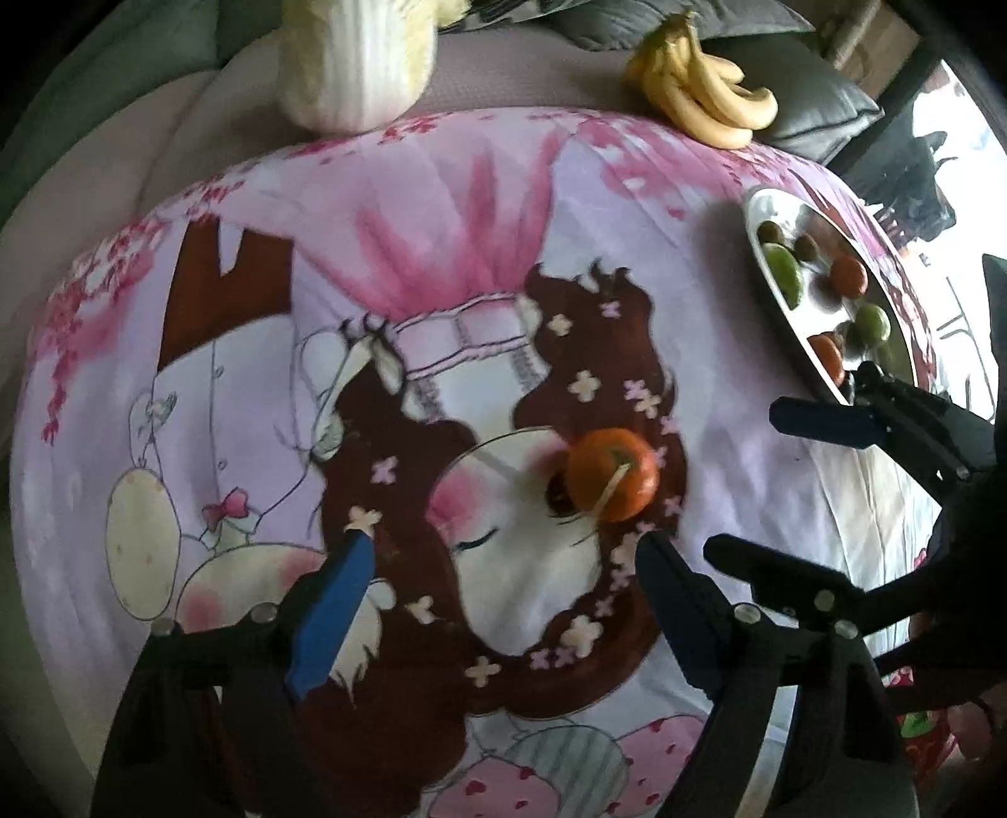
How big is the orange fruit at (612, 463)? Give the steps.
Actual span ≈ 3.6 cm
Edges: (612, 428), (612, 521)
Span in pixels = 521 − 428 = 93 px
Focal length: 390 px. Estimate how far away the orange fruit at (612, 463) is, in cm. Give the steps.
Distance = focal length × actual span / span in pixels = 390 × 3.6 / 93 = 15.1 cm
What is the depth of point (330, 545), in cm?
13.5
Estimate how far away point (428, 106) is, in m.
0.235
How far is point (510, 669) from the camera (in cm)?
14.0
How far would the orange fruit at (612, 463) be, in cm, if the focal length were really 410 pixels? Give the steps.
Distance = focal length × actual span / span in pixels = 410 × 3.6 / 93 = 15.9 cm
